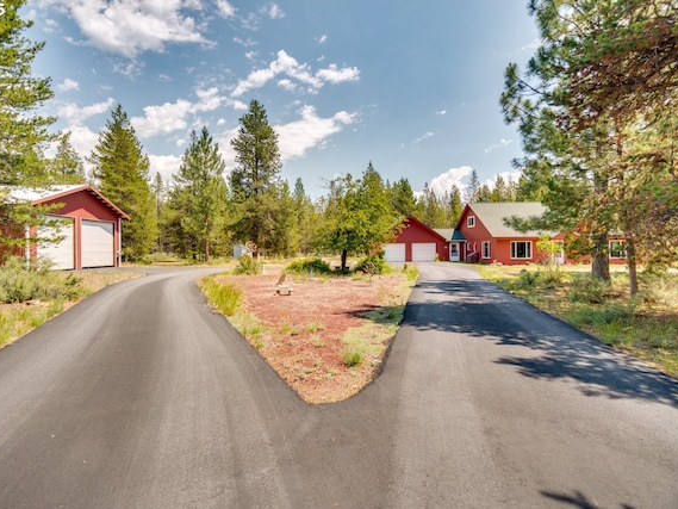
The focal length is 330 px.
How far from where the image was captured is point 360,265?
22120 millimetres

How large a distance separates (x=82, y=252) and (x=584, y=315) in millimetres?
26521

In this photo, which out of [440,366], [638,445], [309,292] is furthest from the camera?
[309,292]

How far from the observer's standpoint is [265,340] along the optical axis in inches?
287

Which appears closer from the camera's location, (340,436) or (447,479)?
(447,479)

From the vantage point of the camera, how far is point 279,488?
2.82m

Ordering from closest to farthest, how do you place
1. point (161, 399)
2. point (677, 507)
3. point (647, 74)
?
point (677, 507) < point (161, 399) < point (647, 74)

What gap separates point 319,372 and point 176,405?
7.09 feet

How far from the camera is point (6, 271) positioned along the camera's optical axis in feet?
36.7

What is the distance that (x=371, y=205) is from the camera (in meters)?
21.1

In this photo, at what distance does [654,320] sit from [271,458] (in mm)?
10107

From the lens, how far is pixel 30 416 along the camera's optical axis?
3920mm

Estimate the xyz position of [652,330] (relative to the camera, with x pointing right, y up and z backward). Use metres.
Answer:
(7.10, -1.73, -7.69)

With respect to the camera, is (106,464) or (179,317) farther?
(179,317)

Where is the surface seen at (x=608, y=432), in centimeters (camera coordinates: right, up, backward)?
(298, -197, -374)

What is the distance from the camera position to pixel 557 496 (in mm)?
2766

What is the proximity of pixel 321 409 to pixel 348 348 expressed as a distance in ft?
8.17

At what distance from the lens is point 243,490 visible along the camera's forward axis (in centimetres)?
279

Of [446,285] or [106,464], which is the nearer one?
[106,464]

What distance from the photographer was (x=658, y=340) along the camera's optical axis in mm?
6914

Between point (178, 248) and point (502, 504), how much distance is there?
4440cm

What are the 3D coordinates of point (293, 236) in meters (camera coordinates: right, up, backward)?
(-5.08, 1.99, -36.63)

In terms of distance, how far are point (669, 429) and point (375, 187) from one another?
18.7m
